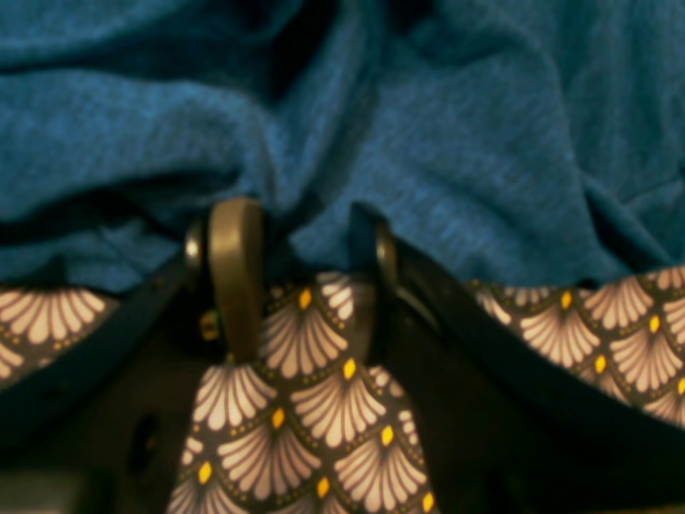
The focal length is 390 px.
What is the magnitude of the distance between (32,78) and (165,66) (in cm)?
3.5

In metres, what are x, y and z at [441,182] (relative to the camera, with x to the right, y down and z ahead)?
(0.031, -0.024, 0.128)

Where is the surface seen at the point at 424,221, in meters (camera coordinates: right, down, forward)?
(0.026, -0.011, 0.127)

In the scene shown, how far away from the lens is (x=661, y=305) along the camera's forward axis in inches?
6.27

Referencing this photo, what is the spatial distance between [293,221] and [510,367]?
73mm

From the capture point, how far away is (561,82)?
14.0 centimetres

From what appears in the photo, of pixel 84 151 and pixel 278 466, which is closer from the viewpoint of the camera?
pixel 84 151

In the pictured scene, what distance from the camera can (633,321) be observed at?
156 millimetres

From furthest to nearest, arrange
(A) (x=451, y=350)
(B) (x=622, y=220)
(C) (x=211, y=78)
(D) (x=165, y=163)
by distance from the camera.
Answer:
(B) (x=622, y=220) > (C) (x=211, y=78) > (D) (x=165, y=163) > (A) (x=451, y=350)

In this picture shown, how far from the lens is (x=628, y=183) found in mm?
148

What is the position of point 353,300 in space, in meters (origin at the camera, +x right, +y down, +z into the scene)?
(0.003, 0.014, 0.126)

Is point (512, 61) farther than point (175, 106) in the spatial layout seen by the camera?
Yes

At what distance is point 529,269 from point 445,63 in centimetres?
7.2

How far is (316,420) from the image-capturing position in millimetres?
125

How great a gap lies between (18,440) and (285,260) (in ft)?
0.270

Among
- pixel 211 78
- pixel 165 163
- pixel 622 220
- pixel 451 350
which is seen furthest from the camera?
pixel 622 220

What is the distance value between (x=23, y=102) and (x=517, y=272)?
0.513ft

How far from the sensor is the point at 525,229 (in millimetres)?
132

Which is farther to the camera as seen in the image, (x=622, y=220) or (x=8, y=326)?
(x=622, y=220)

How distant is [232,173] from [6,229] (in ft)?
0.224

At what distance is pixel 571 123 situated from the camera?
0.464 ft

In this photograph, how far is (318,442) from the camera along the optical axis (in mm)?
125

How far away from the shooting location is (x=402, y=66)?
0.414 ft
